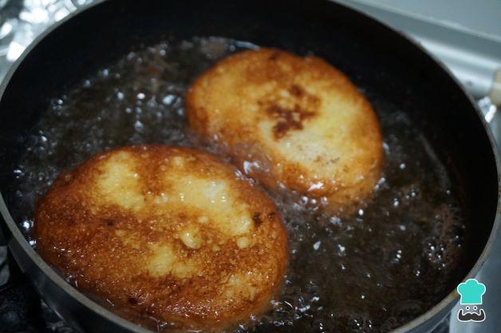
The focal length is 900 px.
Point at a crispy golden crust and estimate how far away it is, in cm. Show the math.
Location: (166, 234)
Edges: (37, 203), (283, 265)
Size in the image = sqrt((283 - 37)^2 + (265 - 203)^2) = 254 px
Physical size: about 11.0 cm
Distance = focal length * physical size / size in the image = 900 * 11.0 / 254 = 39.0 cm
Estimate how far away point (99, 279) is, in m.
0.374
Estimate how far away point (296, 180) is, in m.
0.429
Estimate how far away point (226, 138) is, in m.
0.442
